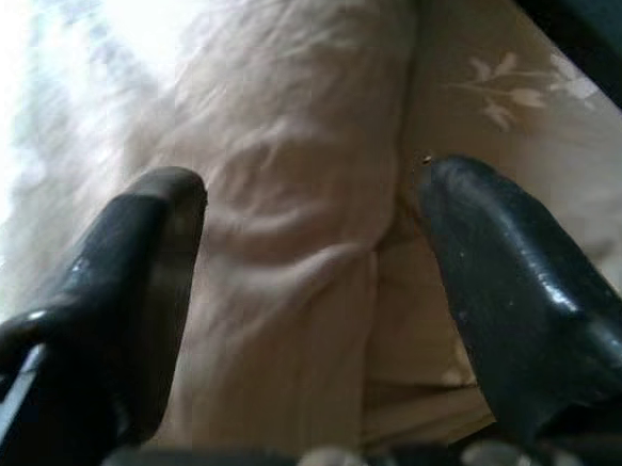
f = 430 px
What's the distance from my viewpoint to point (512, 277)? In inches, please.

around 2.5 in

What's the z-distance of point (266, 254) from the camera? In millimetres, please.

around 135 mm

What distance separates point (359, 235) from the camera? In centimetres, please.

around 16.9 cm

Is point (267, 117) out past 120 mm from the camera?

yes

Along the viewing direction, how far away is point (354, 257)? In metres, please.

around 0.160 m

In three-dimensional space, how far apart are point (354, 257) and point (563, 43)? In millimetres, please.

around 302 mm

